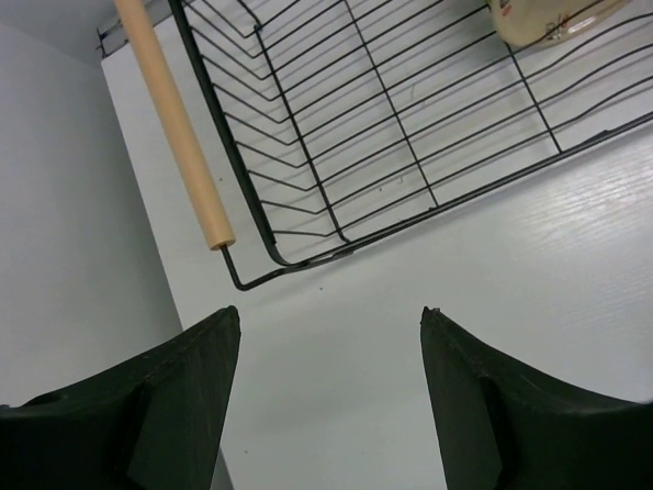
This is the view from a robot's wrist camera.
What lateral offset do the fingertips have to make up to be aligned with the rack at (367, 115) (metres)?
Right by 0.030 m.
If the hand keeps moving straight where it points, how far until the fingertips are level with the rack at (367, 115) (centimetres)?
Around 32.5 cm.
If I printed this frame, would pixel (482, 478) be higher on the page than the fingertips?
No.
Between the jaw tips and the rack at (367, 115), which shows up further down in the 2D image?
The jaw tips.
